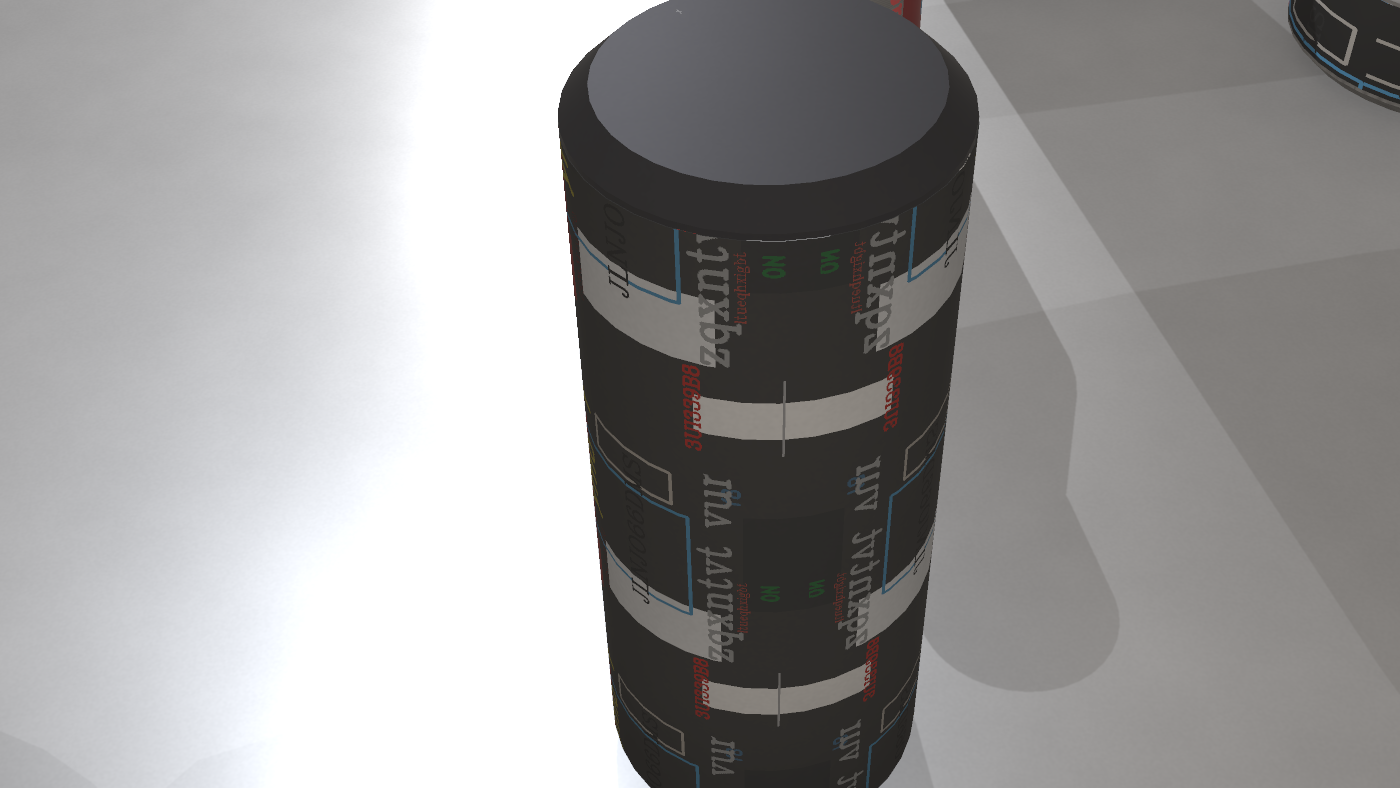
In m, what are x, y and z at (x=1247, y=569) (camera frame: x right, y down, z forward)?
(0.105, 0.034, 0.326)

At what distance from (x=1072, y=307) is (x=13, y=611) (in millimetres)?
231

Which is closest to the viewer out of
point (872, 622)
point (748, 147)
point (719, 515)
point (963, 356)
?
point (748, 147)

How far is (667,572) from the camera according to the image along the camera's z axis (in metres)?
0.243

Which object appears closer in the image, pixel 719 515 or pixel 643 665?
pixel 719 515

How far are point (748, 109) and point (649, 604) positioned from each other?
8.1cm

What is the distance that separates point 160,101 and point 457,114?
0.263 ft

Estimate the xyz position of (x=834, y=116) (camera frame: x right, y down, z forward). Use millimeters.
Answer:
(16, -34, 205)

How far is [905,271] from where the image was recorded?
0.206m

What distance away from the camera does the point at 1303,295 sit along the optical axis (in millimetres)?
384

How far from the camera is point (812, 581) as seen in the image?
0.239 meters

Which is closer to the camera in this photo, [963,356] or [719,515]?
[719,515]

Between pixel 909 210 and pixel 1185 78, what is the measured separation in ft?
0.903

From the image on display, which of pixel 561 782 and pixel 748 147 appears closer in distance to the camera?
pixel 748 147

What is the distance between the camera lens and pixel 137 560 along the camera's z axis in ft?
1.095

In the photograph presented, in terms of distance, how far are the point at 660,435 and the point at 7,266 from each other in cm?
24.0

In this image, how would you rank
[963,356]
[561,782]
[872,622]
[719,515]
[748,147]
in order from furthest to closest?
[963,356] > [561,782] > [872,622] > [719,515] > [748,147]

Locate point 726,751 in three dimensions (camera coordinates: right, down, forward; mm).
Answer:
(4, 56, 268)

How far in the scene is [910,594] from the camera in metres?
0.258

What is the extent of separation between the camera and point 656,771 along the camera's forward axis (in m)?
0.283

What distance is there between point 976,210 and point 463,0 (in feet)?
0.550

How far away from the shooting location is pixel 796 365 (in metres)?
0.210

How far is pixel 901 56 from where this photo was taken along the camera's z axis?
21.4cm
